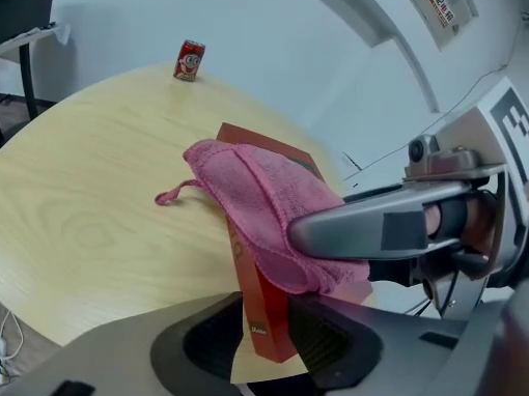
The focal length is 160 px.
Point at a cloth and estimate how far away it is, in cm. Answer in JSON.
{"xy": [261, 190], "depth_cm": 9.4}
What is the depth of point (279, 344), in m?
0.086
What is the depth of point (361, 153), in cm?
104.9
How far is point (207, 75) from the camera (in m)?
0.352
